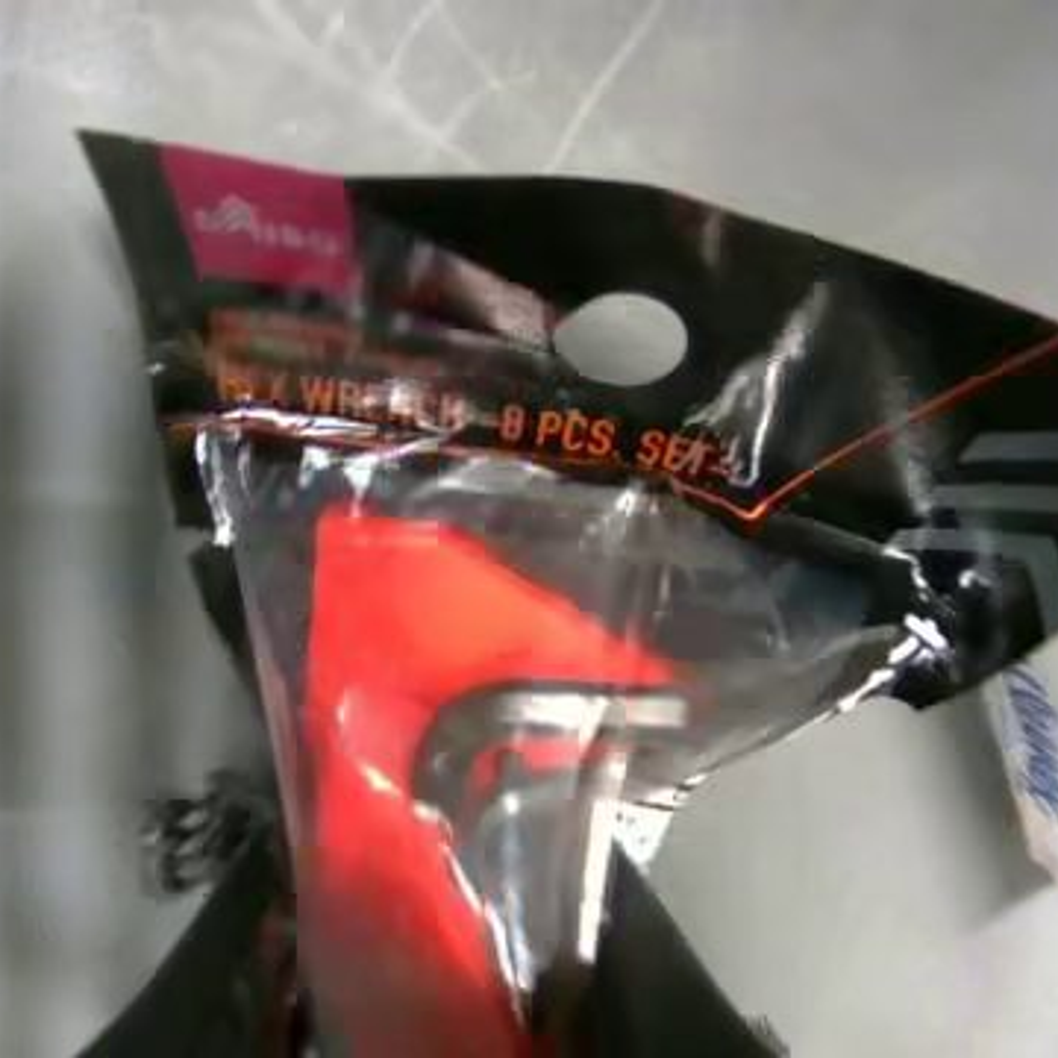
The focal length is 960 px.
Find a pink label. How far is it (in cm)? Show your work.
Position in the image: (239, 251)
Edges: (180, 209), (351, 235)
Span in pixels = √((351 − 180)² + (235 − 209)²) = 173 px
Physical span ≈ 1.5 cm
Depth = focal length × physical span / span in pixels = 960 × 1.5 / 173 = 8.3 cm
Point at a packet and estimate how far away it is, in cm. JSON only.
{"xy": [865, 483], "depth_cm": 8.9}
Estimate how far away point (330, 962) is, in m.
0.076
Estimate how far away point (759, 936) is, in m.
0.125
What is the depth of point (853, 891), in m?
0.126
